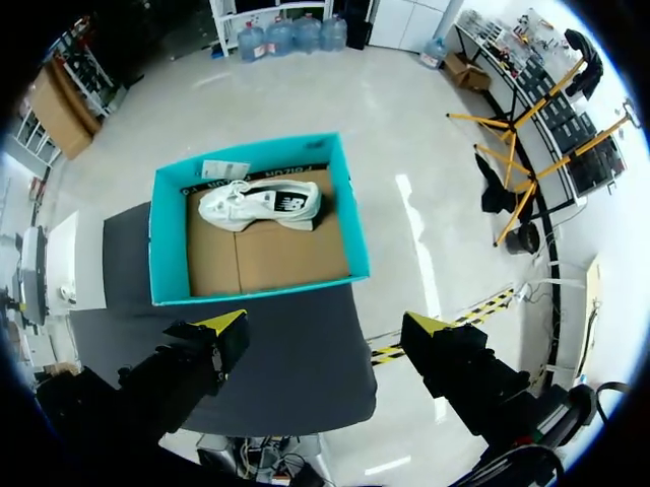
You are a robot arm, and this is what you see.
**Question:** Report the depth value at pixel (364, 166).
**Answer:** 142.9 centimeters.

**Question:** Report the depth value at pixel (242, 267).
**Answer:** 46.7 centimeters.

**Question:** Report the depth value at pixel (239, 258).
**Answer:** 47.1 centimeters.

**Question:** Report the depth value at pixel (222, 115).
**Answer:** 144.1 centimeters.

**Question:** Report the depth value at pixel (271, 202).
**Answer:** 41.7 centimeters.

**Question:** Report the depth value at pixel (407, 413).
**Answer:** 108.6 centimeters.

